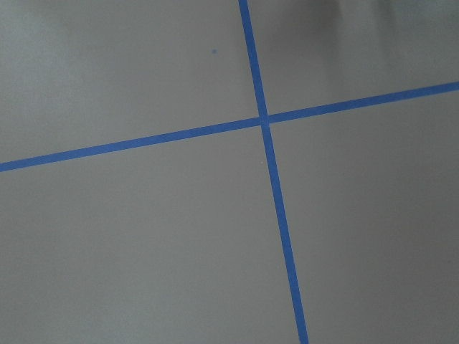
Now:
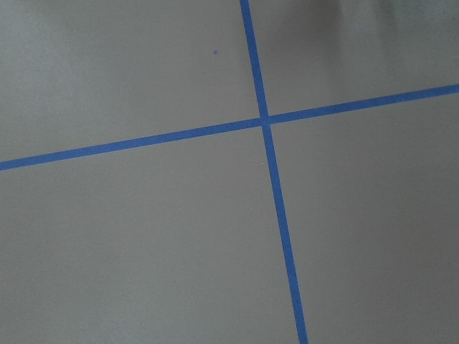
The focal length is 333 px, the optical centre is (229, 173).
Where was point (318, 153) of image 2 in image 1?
[317, 152]
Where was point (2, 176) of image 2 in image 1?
[2, 177]
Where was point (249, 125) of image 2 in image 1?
[248, 124]
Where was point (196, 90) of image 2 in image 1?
[195, 90]
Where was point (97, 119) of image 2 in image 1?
[96, 119]
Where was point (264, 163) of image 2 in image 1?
[263, 162]
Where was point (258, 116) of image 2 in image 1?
[257, 115]
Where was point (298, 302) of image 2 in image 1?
[298, 301]
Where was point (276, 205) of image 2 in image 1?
[276, 204]
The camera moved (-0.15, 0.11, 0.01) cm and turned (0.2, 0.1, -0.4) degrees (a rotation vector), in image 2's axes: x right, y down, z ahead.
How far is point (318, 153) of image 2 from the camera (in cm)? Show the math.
Same point in image 1: (317, 152)
Lens distortion: small
With the camera's turn undone = (317, 152) rotated by (-0.2, -0.1, 0.4) degrees = (317, 154)
Parallax in x = 317 - 318 = -1 px, too small to triangulate
Depth ≈ 38.6 cm
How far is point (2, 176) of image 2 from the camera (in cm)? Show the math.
Same point in image 1: (2, 177)
Lens distortion: small
With the camera's turn undone = (2, 177) rotated by (-0.2, -0.1, 0.4) degrees = (1, 177)
Parallax in x = 1 - 2 = -1 px, too small to triangulate
Depth ≈ 40.3 cm
